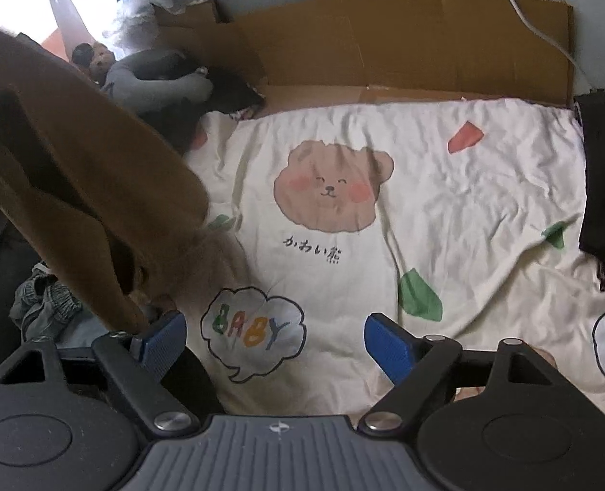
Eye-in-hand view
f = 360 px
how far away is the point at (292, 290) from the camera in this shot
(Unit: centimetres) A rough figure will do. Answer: Close to 51 cm.
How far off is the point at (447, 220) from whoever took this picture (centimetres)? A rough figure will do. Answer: It's 49 cm away.
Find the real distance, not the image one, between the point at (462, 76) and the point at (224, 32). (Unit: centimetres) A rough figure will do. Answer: Roughly 58 cm.
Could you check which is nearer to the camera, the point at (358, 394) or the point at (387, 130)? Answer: Looks like the point at (358, 394).
